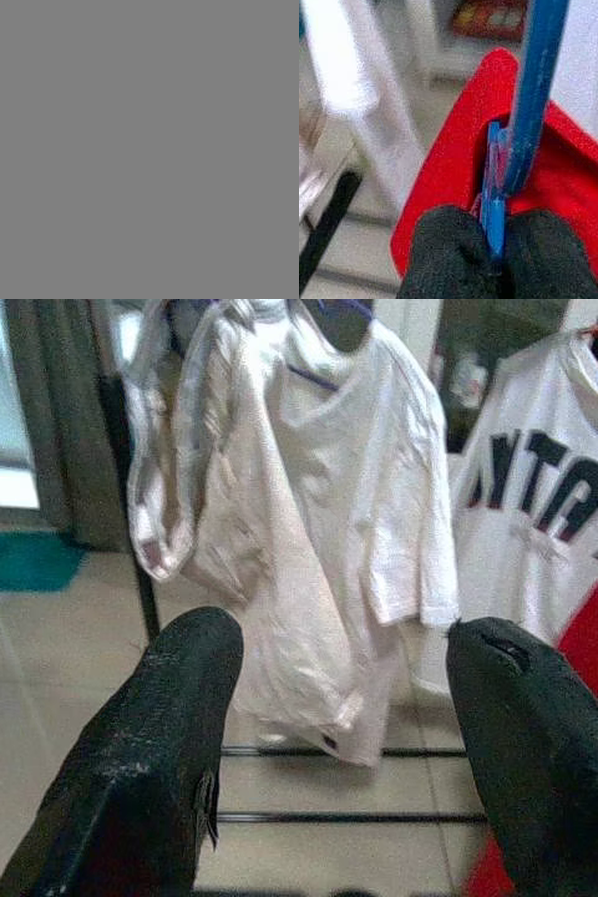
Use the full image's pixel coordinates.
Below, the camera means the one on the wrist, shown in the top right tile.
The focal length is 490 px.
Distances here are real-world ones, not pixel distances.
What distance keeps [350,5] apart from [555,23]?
1.092ft

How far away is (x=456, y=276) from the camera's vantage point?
0.067 m

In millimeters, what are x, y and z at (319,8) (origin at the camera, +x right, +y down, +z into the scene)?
(-93, -101, 358)

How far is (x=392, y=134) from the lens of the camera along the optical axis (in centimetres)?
48.9

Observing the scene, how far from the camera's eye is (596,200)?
0.135m

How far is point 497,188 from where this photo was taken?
8.9 centimetres

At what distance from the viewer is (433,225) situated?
82mm

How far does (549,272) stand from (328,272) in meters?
0.898

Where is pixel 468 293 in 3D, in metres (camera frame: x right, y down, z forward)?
(0.003, 0.020, 0.064)

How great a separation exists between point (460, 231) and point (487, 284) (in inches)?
0.48

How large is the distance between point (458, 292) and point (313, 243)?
3.025 feet

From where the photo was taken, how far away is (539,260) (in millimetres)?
72

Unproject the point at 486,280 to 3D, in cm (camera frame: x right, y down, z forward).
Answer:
(0.6, 1.9, 6.9)

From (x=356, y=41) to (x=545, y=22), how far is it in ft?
1.097

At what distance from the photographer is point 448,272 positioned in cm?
6.8

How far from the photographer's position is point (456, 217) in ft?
0.275

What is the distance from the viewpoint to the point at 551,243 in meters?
0.076
